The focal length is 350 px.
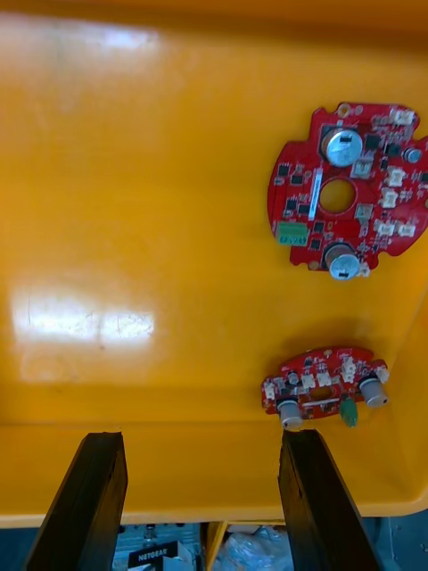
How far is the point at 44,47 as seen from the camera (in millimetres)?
154

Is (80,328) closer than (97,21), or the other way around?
(97,21)

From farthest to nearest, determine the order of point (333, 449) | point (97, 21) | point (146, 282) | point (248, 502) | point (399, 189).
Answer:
point (333, 449) > point (248, 502) > point (146, 282) > point (399, 189) > point (97, 21)

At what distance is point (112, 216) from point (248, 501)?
20.7cm

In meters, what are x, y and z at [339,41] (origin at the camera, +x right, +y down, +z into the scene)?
(0.062, -0.108, 0.159)

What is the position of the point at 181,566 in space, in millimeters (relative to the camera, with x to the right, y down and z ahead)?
(-92, 1118, 1333)

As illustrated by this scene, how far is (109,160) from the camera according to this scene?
17.9 cm

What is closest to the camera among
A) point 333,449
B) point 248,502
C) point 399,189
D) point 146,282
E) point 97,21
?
point 97,21

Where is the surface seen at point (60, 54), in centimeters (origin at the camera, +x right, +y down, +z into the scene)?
(-6.5, -10.0, 15.5)

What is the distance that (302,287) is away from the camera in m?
0.224

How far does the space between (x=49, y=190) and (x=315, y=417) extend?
0.836ft

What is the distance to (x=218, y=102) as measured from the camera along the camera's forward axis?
16.9 cm

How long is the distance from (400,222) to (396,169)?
0.030 m

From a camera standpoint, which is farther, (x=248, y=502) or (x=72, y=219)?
(x=248, y=502)

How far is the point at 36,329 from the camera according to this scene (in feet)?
0.744

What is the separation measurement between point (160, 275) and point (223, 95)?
0.104 metres

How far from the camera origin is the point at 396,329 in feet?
0.809

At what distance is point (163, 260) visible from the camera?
20.9cm

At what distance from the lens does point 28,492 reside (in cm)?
23.3

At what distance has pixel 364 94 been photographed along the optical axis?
17.1cm

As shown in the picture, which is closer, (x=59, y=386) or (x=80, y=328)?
(x=80, y=328)

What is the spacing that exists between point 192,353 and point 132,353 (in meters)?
0.041

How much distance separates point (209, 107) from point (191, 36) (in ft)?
0.100
